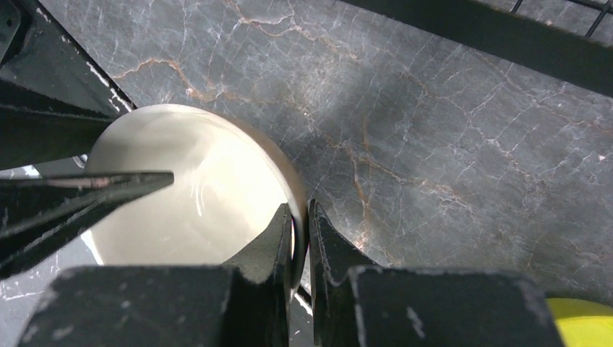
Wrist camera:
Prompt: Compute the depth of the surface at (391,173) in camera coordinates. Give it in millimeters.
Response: 205 mm

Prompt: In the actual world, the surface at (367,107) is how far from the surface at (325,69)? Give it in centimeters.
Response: 3.8 cm

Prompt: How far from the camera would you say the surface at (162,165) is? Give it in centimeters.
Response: 17.1 cm

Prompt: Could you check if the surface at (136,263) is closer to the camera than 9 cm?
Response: no

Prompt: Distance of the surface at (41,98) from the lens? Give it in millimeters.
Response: 121 mm

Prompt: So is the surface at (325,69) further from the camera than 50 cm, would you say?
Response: no

